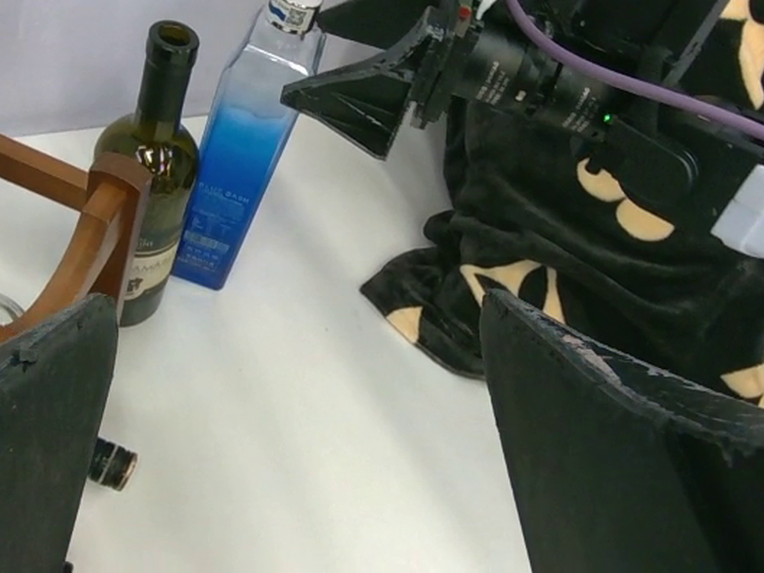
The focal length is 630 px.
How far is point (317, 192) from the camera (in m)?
0.740
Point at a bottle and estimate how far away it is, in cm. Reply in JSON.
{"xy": [275, 59], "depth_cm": 41.1}
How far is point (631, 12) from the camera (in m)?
0.341
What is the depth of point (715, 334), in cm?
56.9
